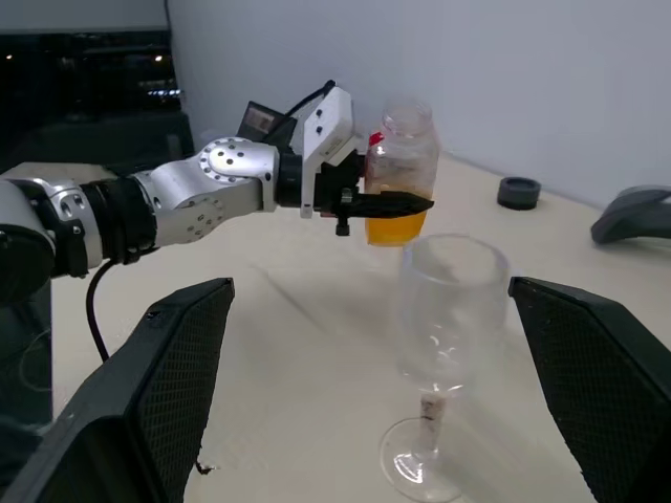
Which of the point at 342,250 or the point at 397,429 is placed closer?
the point at 397,429

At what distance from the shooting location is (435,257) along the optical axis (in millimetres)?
237

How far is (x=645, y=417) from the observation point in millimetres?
61

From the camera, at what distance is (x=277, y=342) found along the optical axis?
41.0 centimetres

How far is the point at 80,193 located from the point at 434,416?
289mm

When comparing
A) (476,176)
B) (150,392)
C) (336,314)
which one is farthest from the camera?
(476,176)

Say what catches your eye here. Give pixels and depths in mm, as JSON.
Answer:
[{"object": "drink", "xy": [397, 225], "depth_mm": 385}, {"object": "bottle", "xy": [399, 168], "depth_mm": 341}]

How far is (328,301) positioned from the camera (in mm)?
464

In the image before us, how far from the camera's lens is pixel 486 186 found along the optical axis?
735mm

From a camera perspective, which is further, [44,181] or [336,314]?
[336,314]

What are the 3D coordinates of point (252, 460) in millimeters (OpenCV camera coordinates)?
(-59, 156, 305)

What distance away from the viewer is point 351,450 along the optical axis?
310mm

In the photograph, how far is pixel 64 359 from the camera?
1.286 ft

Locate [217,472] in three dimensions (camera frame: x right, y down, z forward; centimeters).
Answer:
(-8.3, 16.1, 29.7)

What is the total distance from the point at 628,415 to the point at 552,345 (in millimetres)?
22

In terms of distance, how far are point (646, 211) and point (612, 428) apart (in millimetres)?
580

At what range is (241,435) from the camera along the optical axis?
1.059 ft

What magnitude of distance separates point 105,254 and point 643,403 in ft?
1.067
